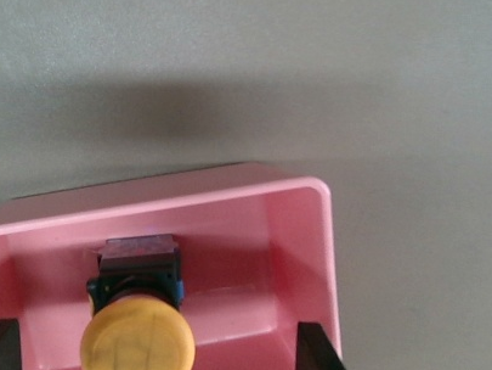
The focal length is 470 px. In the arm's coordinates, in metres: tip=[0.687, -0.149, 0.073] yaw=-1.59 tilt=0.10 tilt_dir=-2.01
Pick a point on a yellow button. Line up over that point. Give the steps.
Yellow button: at (137, 349)
Where the gripper would land: (162, 334)
Gap right in the image ≈ -0.009 m
Gap up in the image ≈ 0.003 m
Image right, in the arm's axes = (cos(yaw), sin(yaw)) = (cos(-1.59), sin(-1.59)) = (-0.019, -1.000)
Image up, in the arm's axes = (-sin(yaw), cos(yaw)) = (1.000, -0.019)
Move = gap right × image right + gap up × image up = -0.009 × (-0.019, -1.000) + 0.003 × (1.000, -0.019) = (0.003, 0.009) m
New position = tip + move = (0.687, -0.149) + (0.003, 0.009) = (0.690, -0.140) m
Distance to move = √(0.003² + 0.009²) = 0.009 m
Lined up already (within 0.02 m)? 0.009 < 0.02, so yes
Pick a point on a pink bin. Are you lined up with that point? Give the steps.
Pink bin: at (252, 224)
Where the gripper would land: (162, 334)
Gap right in the image ≈ 0.047 m
Gap up in the image ≈ 0.018 m
Image right, in the arm's axes = (cos(yaw), sin(yaw)) = (cos(-1.59), sin(-1.59)) = (-0.019, -1.000)
Image up, in the arm's axes = (-sin(yaw), cos(yaw)) = (1.000, -0.019)
Move = gap right × image right + gap up × image up = 0.047 × (-0.019, -1.000) + 0.018 × (1.000, -0.019) = (0.017, -0.047) m
New position = tip + move = (0.687, -0.149) + (0.017, -0.047) = (0.704, -0.196) m
Distance to move = √(0.017² + (-0.047)²) = 0.050 m
Lined up (within 0.02 m)? 0.050 ≥ 0.02, so no
